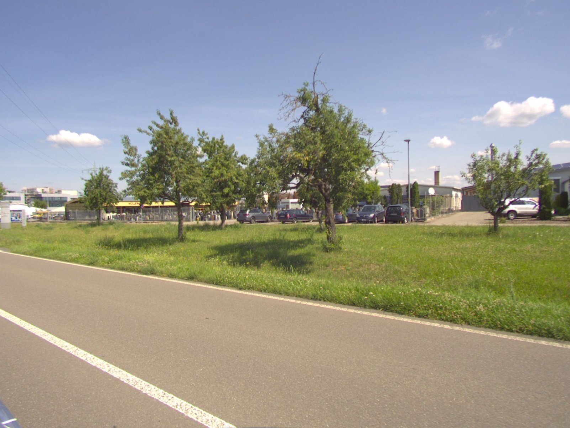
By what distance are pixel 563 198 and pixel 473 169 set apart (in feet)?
93.3

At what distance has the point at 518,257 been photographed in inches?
366

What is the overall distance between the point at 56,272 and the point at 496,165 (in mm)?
16119

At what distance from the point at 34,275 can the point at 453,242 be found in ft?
42.6

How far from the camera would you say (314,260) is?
1086 centimetres

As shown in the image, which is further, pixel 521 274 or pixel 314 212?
pixel 314 212

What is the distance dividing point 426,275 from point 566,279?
2562 millimetres

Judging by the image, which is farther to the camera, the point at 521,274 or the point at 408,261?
the point at 408,261

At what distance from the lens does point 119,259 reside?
11.1m

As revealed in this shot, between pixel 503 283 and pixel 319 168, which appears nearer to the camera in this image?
pixel 503 283

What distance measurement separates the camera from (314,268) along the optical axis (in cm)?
1014

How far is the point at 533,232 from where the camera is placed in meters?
14.9

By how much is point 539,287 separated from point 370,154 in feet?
18.7

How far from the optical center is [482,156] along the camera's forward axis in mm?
14701

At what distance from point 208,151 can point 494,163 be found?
15.5m

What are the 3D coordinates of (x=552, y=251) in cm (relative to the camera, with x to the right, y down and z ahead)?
(733, 99, 1027)

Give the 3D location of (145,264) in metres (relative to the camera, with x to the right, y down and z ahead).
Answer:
(-3.91, 1.38, 9.70)

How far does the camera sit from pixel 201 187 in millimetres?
16235

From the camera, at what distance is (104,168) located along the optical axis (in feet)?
108

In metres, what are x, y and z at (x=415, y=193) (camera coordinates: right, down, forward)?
(18.75, -2.92, 52.55)

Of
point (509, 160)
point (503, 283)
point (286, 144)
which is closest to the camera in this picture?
point (503, 283)

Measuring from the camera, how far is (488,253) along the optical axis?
1007 centimetres

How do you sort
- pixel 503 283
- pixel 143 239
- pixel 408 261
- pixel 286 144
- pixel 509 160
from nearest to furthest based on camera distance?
pixel 503 283 → pixel 408 261 → pixel 286 144 → pixel 509 160 → pixel 143 239
